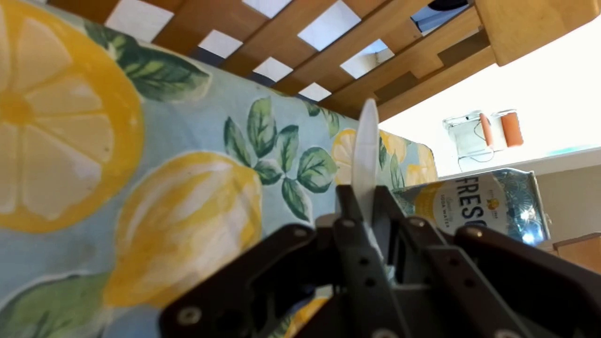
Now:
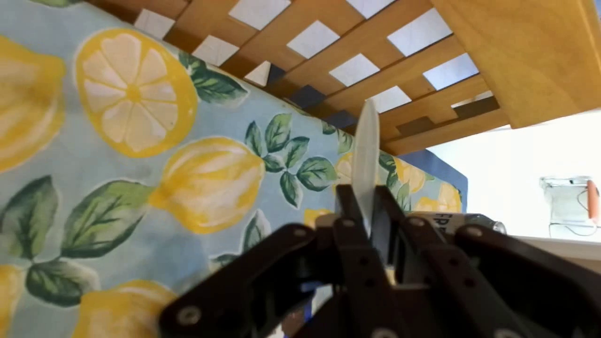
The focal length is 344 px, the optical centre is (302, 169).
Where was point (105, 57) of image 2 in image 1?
out of view
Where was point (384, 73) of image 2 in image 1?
[366, 24]
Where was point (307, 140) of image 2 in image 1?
[296, 128]
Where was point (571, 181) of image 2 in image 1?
[467, 117]
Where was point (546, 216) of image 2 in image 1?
[454, 153]
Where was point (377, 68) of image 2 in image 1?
[358, 18]
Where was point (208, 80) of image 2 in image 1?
[147, 65]
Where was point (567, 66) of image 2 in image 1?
out of view
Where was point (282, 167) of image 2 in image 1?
[280, 173]
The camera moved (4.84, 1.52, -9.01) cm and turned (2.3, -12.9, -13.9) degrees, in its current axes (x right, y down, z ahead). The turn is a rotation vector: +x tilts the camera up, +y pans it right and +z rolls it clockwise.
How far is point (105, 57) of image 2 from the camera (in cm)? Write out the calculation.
Match in image 1: out of view, so can't triangulate
Estimated depth ~ 20.6 cm
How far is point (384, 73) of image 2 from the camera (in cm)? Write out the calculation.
Match in image 1: (366, 24)
Lens distortion: small
Corrected for the turn = (366, 24) rotated by (-2.3, 12.9, 13.9) degrees = (483, 59)
Shift in x = 483 - 384 = 99 px
Pixels from centre = 483 - 302 = 181 px
Depth = (focal length * move right - pixels from centre * move ahead) / shift = (344 * 4.84 - 181 * (-9.01)) / 99 = (1664.96 - (-1630.81)) / 99 = 3295.77 / 99 = 33.3 cm
